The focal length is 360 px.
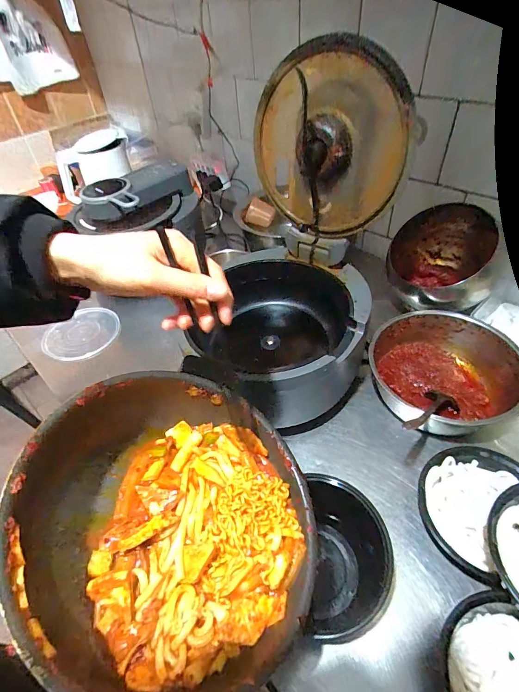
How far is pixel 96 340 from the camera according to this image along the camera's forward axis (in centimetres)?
87.0

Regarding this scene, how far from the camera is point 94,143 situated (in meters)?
1.06

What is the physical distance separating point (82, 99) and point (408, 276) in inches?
56.94

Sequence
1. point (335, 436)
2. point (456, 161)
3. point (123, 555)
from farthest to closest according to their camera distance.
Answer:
point (456, 161)
point (335, 436)
point (123, 555)

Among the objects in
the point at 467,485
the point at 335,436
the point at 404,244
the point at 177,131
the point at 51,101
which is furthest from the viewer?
the point at 51,101

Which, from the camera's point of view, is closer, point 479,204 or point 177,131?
point 479,204

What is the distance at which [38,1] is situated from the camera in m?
1.11

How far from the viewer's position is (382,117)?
1.652ft

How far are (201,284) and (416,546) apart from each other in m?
0.46

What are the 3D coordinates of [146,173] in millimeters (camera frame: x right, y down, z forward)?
(-292, -447, 943)

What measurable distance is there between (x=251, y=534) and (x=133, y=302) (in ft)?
2.46

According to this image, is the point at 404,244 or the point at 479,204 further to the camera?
the point at 404,244

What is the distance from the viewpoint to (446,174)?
753mm

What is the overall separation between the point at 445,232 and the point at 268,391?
574mm

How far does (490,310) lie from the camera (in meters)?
0.80

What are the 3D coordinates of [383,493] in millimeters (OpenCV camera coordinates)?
(188, 224, 551)

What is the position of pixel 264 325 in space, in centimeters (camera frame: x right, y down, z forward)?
(1.1, -4.3, 76.5)

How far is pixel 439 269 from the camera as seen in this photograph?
0.83m

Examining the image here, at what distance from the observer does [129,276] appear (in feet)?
1.00

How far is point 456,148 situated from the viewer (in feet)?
2.35

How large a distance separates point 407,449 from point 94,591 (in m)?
0.48

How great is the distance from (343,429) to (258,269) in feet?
1.12
